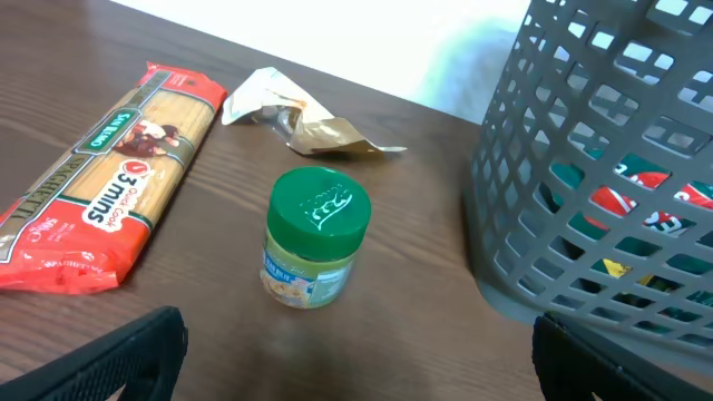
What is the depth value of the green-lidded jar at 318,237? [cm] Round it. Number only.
21

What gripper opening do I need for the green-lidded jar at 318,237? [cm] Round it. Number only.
6

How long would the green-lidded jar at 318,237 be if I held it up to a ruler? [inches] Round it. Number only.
4

